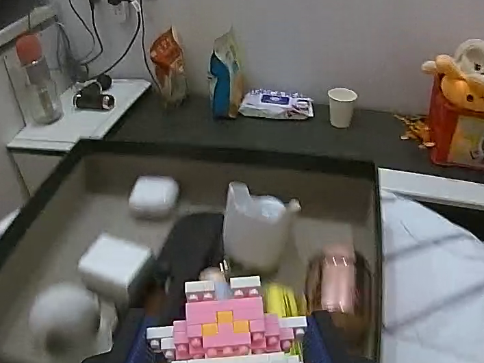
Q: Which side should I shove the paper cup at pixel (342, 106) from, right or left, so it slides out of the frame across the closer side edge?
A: left
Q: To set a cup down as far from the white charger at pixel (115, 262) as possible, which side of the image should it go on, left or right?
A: right
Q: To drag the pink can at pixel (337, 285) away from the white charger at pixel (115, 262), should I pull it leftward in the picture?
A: no
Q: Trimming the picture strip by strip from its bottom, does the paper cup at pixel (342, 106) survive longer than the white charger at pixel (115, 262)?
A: yes
